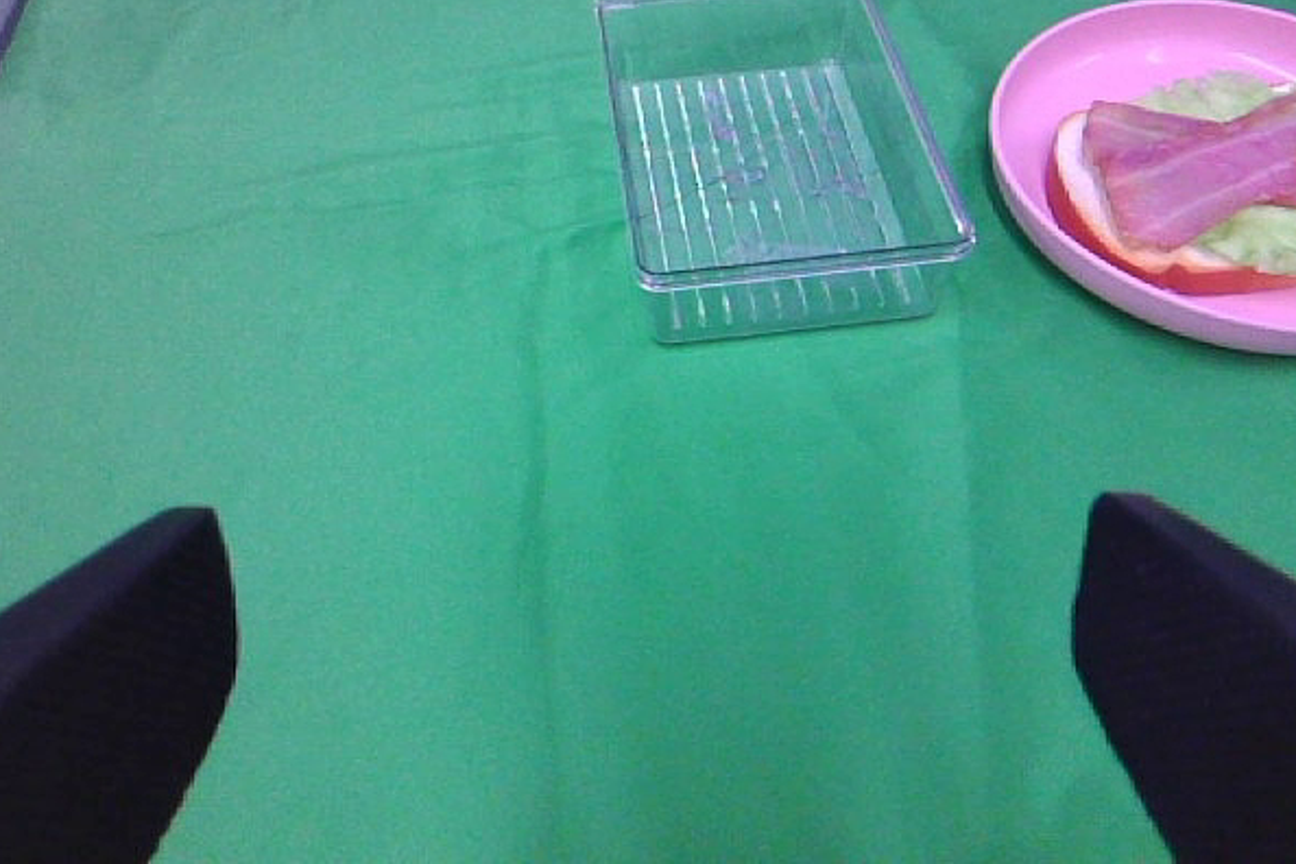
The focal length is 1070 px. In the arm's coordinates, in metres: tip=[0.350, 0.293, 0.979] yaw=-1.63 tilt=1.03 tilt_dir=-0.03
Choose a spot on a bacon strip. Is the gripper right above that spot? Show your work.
Bacon strip: pixel (1177, 175)
Spot straight below the gripper: below the picture
Error right in the picture ~ 0.219 m
Error up in the picture ~ 0.275 m
Picture right, in the arm's axes = (cos(yaw), sin(yaw)) = (cos(-1.63), sin(-1.63)) = (-0.059, -0.998)
Picture up, in the arm's axes = (-sin(yaw), cos(yaw)) = (0.998, -0.059)
Move = error right * picture right + error up * picture up = 0.219 * (-0.059, -0.998) + 0.275 * (0.998, -0.059) = (0.262, -0.235) m
New position = tip + move = (0.350, 0.293) + (0.262, -0.235) = (0.612, 0.058) m
Distance to move = sqrt(0.262**2 + (-0.235)**2) = 0.352 m
Lined up (within 0.02 m)? 0.352 >= 0.02, so no
